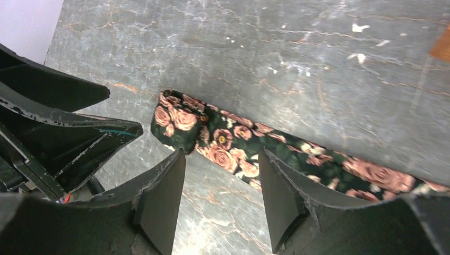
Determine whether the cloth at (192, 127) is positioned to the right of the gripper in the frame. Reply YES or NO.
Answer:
NO
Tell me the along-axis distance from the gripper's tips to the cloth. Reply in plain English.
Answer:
The approach-axis offset between the TCP and the cloth is 6.1 cm.
